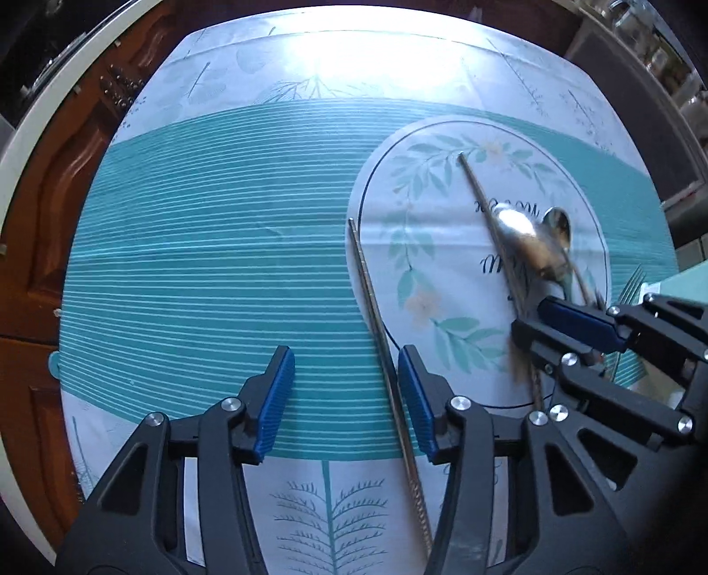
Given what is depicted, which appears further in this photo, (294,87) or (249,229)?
(294,87)

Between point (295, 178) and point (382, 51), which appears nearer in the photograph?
point (295, 178)

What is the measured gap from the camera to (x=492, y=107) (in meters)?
0.223

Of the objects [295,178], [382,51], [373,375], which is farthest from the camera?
[382,51]

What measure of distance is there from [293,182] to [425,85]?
0.186m

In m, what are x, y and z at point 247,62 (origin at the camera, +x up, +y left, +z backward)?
(0.283, 0.132, -0.255)

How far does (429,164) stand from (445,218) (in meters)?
0.054

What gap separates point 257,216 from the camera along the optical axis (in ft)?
0.604

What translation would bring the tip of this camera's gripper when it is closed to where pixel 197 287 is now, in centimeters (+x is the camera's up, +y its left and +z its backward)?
(2.9, 10.5, -4.0)

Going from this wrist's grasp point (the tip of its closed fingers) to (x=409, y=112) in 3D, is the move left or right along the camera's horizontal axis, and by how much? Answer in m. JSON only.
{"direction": "right", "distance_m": 0.057}

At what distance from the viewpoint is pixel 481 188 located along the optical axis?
184mm

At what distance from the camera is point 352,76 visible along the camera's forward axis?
235mm

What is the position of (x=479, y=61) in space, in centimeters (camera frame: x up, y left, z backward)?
(31.1, -18.7, -26.2)

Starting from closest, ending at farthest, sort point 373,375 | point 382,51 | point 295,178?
point 373,375 < point 295,178 < point 382,51

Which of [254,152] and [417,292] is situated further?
[254,152]

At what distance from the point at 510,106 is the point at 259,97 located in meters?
0.278

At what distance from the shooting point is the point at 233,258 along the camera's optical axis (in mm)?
176

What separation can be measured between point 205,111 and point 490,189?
29.2 centimetres

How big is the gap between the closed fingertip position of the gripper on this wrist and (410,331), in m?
0.042

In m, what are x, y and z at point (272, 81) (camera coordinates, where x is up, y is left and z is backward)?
(0.218, 0.083, -0.236)

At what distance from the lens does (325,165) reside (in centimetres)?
19.7

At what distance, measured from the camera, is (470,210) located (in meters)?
0.178

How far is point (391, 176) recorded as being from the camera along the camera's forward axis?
0.635 feet

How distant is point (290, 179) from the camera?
0.634 ft

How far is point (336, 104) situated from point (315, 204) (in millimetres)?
116

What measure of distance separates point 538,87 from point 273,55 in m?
0.373
